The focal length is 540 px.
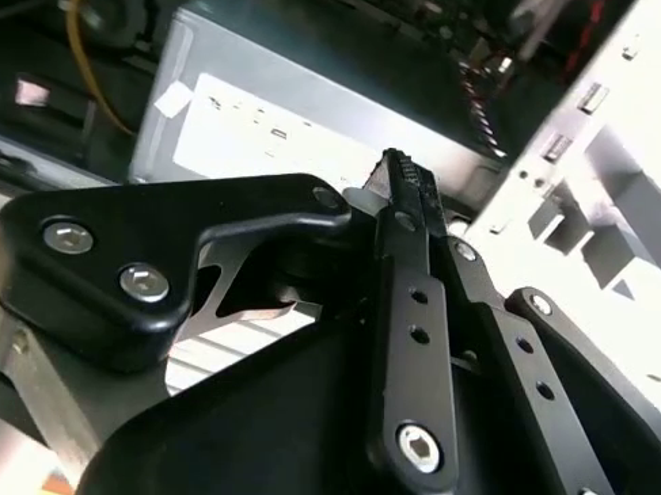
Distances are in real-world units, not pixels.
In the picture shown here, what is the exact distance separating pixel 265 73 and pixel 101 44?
0.674 ft

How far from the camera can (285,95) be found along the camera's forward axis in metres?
0.21

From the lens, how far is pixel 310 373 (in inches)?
3.11

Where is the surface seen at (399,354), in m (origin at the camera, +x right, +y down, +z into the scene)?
(0.010, 0.016, 0.079)

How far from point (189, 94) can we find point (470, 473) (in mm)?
181

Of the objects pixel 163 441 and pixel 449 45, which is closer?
pixel 163 441

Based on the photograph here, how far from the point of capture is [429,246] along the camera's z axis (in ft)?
0.42

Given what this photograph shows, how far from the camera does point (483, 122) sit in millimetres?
253

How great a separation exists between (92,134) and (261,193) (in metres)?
0.16

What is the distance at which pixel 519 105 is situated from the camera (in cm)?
24.0

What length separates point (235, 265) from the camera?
0.336 ft

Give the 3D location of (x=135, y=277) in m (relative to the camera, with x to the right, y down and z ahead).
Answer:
(-0.027, 0.004, 0.077)

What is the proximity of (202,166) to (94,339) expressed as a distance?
0.16 metres

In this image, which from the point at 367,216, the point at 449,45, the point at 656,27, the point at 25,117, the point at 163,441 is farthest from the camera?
the point at 449,45

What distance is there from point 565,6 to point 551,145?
4.9 cm

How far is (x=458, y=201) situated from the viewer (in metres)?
0.23

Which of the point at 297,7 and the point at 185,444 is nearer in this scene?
the point at 185,444

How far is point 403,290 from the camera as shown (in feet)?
0.31

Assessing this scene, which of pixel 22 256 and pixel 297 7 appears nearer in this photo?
pixel 22 256

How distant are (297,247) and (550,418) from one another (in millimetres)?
57

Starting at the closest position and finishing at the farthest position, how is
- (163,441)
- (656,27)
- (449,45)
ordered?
(163,441)
(656,27)
(449,45)

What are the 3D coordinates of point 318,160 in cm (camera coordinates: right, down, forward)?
(-0.5, -3.6, 22.3)

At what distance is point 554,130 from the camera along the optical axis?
0.629 ft
